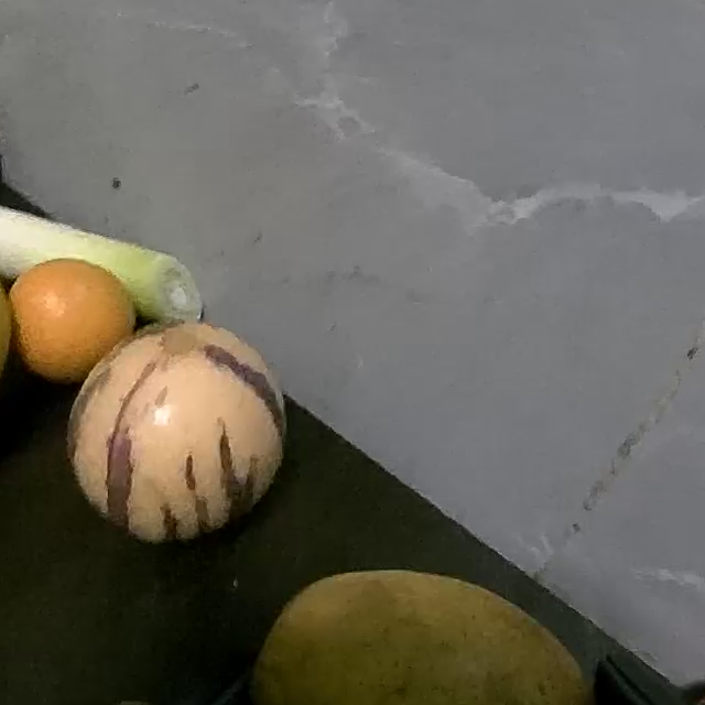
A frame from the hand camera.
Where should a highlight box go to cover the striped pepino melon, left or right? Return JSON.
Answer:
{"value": "left"}
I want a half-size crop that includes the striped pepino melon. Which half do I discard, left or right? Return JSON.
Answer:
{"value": "right"}
